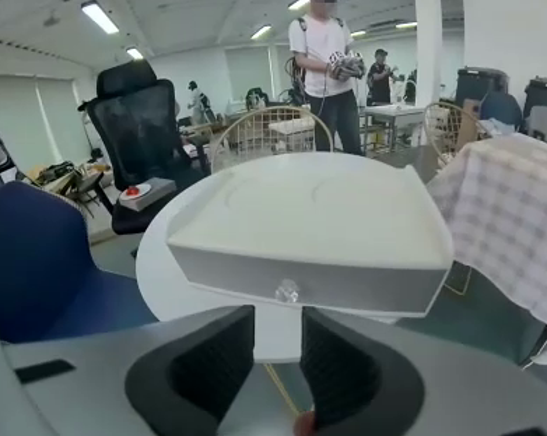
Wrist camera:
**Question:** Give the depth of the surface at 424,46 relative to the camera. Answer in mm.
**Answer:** 1717 mm

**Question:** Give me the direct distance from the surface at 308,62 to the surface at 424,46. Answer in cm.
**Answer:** 193.3 cm

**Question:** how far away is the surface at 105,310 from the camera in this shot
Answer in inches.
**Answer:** 18.7 in

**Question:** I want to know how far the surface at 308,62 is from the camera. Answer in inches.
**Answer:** 45.9 in

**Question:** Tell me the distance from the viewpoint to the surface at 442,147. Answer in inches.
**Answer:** 89.2 in

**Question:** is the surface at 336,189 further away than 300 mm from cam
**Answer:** No

